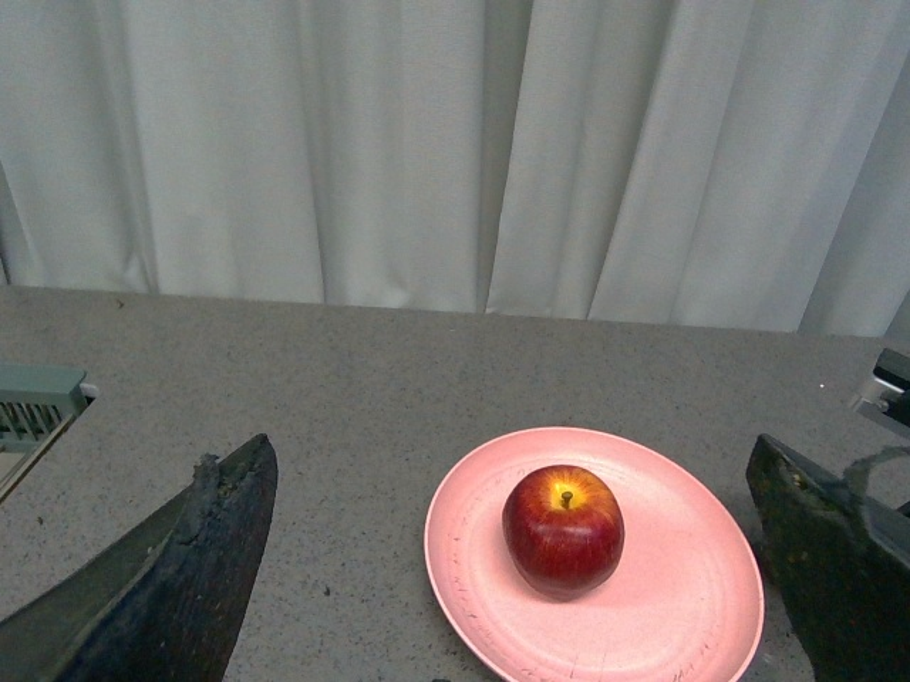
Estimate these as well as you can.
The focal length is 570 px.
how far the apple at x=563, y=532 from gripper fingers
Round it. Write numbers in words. Ten inches
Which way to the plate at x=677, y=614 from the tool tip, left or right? Right
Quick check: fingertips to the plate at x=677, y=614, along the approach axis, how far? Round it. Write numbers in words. Six inches
